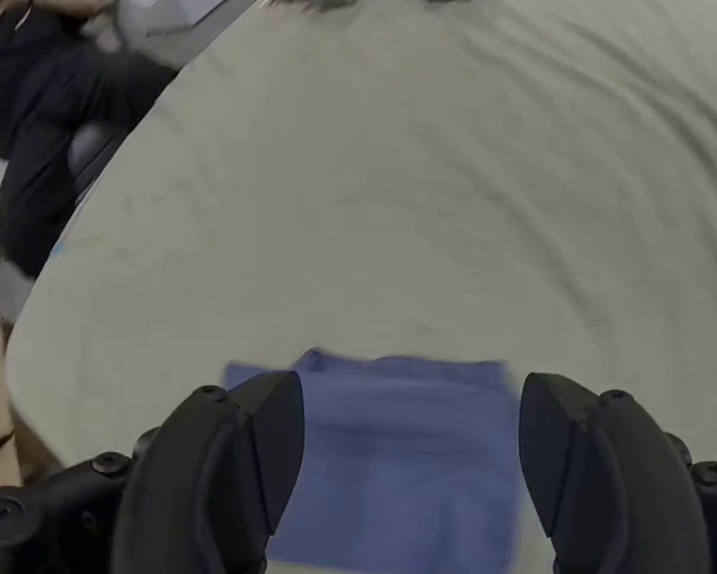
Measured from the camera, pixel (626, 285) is 27.9 centimetres away.
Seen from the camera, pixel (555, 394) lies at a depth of 9.3 centimetres.
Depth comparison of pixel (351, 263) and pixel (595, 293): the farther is pixel (351, 263).
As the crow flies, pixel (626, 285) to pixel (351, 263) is 24.3 centimetres.
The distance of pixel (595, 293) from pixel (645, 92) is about 29.3 centimetres.
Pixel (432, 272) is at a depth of 33.4 centimetres.
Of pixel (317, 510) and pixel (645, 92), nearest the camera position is pixel (317, 510).
